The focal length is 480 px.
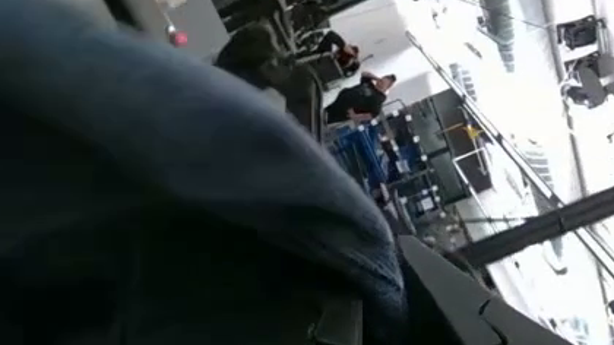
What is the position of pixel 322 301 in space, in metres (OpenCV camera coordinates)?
(0.002, 0.020, 0.073)

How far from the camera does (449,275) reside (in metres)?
0.083

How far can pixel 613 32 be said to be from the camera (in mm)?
3258

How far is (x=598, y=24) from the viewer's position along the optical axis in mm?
3372

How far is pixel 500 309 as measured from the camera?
0.226ft

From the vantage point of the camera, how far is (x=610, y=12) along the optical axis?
3.209m

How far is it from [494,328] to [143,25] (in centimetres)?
100.3

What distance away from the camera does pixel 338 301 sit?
0.073 meters

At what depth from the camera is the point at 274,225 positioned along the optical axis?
86mm

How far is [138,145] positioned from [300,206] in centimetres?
3.3

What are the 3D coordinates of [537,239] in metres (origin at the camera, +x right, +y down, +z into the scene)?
(0.344, 0.099, 0.688)

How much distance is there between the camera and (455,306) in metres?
0.070

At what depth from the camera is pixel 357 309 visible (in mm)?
71

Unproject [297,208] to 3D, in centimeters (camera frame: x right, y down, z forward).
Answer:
(-0.2, 0.6, 8.6)
